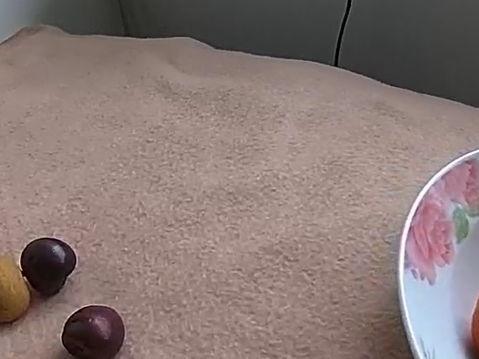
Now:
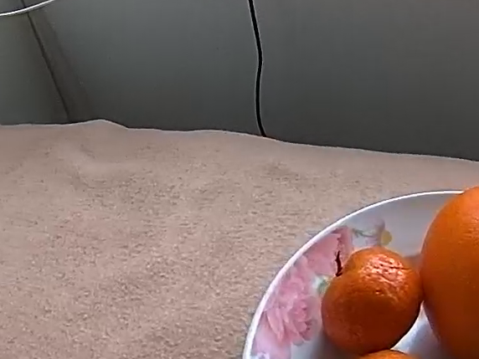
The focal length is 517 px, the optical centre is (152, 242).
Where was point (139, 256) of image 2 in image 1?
[246, 168]
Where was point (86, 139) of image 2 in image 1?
[173, 53]
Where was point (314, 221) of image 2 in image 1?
[425, 158]
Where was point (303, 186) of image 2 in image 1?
[411, 124]
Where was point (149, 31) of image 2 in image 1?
out of view
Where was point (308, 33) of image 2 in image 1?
out of view
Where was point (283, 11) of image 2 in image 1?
out of view
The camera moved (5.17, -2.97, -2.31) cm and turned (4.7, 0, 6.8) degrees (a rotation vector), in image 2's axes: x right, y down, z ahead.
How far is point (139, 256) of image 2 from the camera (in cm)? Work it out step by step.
Same point in image 1: (246, 168)
Lens distortion: small
Corrected for the turn = (246, 168) rotated by (-4.7, 0, -6.8) degrees = (238, 200)
Parallax in x = 238 - 139 = 99 px
Pixels from centre = 238 - 152 = 86 px
Depth = (focal length * move right - pixels from centre * move ahead) / parallax = (517 * 5.17 - 86 * (-2.31)) / 99 = (2672.89 - (-198.66)) / 99 = 2871.55 / 99 = 29.0 cm
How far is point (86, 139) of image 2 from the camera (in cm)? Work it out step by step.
Same point in image 1: (173, 53)
Lens distortion: too large to triangulate
Estimated depth ~ 39.6 cm
